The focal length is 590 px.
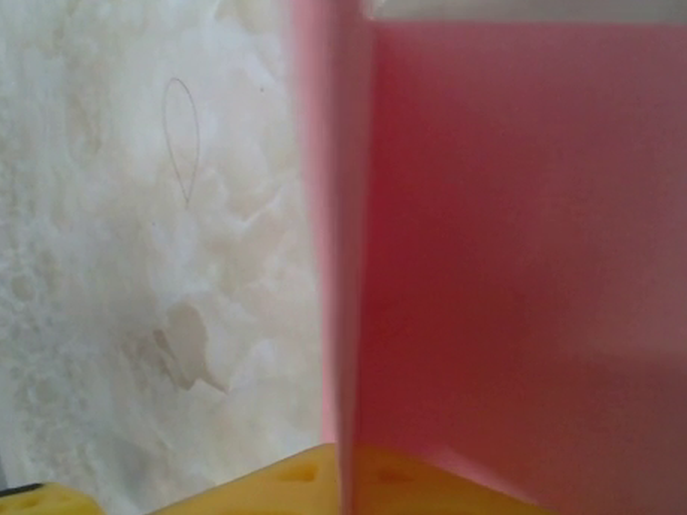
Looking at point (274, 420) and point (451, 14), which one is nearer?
point (451, 14)

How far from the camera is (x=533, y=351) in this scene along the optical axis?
85mm

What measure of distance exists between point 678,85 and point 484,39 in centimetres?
2.6

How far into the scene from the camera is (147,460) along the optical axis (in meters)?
0.226

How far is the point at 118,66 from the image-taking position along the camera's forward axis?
0.560ft

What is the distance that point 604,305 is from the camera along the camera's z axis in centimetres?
7.6

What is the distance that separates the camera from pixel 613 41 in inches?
2.68

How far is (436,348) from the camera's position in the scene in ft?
0.322

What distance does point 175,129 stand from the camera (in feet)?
0.499

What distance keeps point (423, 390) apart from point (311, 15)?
69 mm

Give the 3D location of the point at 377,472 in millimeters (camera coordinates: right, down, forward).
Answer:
(5, 29, 79)

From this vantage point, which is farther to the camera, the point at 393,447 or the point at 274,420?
the point at 274,420

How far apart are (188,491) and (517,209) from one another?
0.166m

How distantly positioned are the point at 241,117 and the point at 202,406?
0.092m

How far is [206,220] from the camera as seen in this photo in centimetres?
15.0

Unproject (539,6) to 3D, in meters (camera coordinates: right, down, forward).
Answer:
(0.025, -0.032, 0.074)

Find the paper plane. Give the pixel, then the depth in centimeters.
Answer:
[571, 244], 7.7 centimeters
